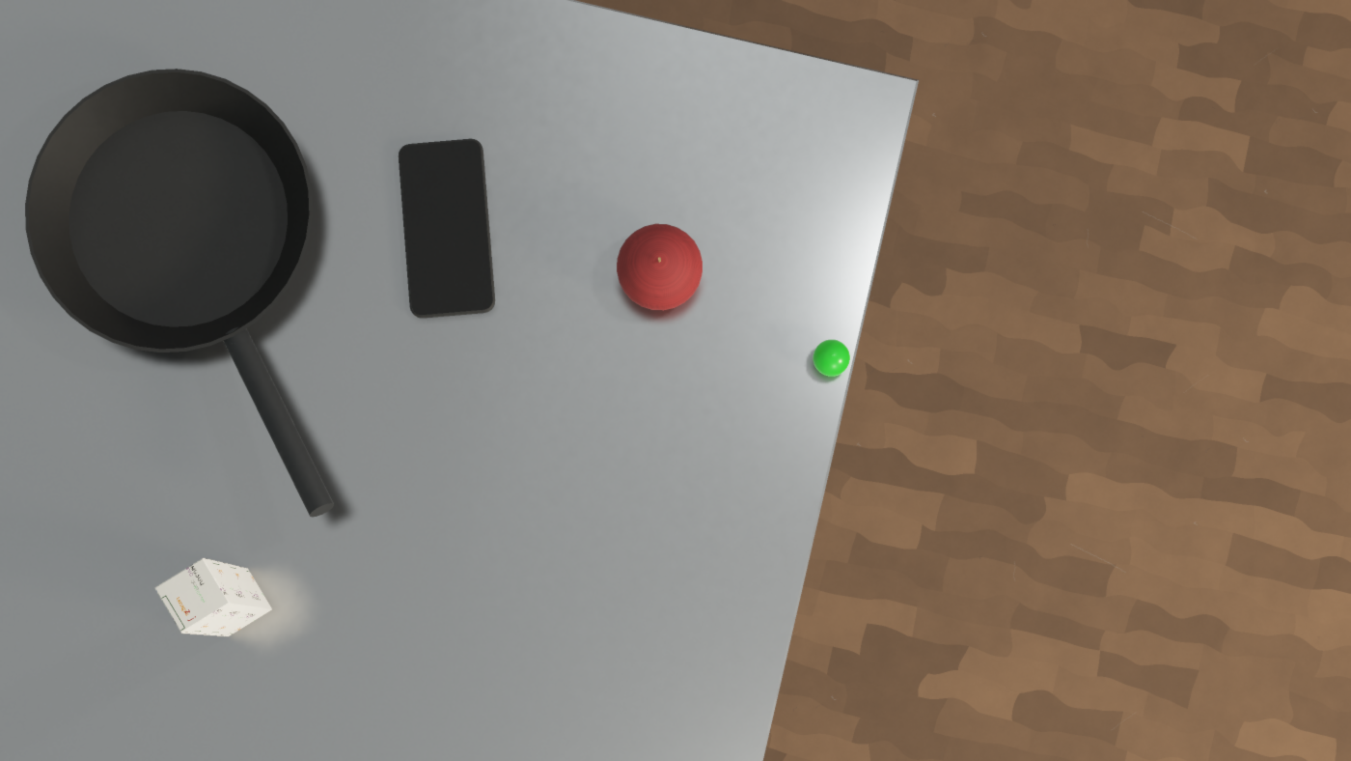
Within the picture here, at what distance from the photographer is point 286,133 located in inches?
83.81

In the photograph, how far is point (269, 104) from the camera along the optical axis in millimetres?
2177

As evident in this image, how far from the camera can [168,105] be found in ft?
7.105

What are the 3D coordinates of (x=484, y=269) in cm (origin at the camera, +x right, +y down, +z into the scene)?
(-16.1, -9.4, 215.3)

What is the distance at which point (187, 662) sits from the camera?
6.966 ft

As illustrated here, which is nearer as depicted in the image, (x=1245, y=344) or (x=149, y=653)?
(x=149, y=653)

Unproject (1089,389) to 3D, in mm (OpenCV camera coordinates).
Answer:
(459, 10, 2820)

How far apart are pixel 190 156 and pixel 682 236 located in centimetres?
42.9

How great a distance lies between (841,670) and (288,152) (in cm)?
96.6

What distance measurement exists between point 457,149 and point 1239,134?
107.2 cm

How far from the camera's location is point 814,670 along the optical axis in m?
2.784

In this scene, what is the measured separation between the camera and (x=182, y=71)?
2134 millimetres

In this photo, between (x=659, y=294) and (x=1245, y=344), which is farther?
(x=1245, y=344)

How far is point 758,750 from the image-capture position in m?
2.117

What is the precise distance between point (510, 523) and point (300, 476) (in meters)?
0.184

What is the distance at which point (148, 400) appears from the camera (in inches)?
84.56

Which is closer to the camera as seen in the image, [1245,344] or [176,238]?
[176,238]
